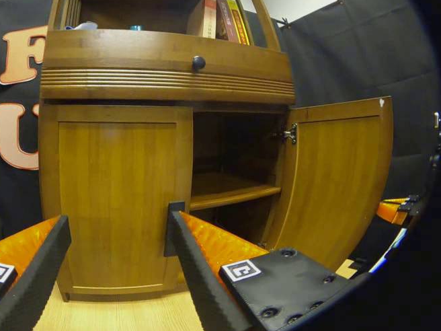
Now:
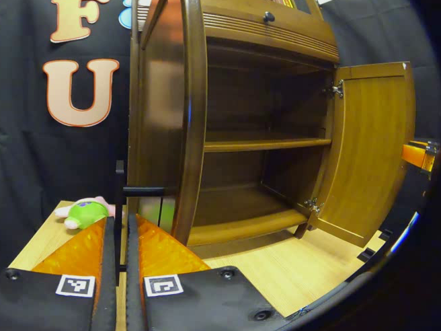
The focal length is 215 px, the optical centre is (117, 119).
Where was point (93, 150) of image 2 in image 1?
hidden
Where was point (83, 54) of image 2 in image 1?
[29, 97]
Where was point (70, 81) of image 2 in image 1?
[17, 125]
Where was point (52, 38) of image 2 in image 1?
[1, 80]
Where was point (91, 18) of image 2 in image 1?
[39, 58]
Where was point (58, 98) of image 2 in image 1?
[6, 141]
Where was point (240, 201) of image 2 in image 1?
hidden
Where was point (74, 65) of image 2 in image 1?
[20, 109]
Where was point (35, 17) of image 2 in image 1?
out of view
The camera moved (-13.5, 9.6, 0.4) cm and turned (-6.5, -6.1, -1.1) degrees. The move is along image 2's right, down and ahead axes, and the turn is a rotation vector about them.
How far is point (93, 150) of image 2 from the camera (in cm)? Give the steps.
Same point in image 1: hidden, so can't triangulate
Estimated depth ≈ 93.7 cm
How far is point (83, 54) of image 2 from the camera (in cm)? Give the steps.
Same point in image 1: (29, 97)
Lens distortion: too large to triangulate
Estimated depth ≈ 88.8 cm
